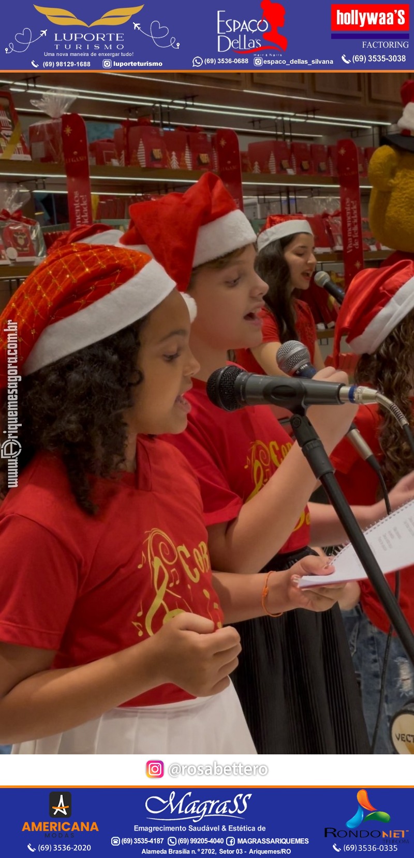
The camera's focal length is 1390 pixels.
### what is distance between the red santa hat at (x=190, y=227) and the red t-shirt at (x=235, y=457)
approximately 0.30 m

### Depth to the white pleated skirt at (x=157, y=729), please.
approximately 1.56 m

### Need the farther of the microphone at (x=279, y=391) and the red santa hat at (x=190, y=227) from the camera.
the red santa hat

